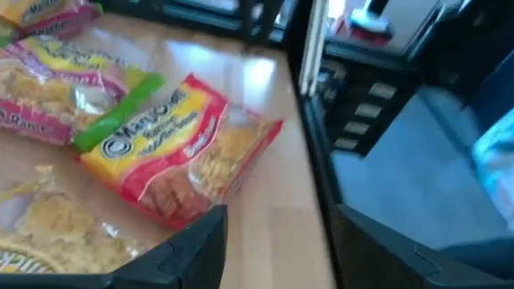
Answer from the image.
Input: am I lined up on the red-banded packet near (173, 153) to within 0.03 m
(yes/no)
Output: No
Input: Distance of the red-banded packet near (173, 153) from the lens? [m]
Output: 0.231
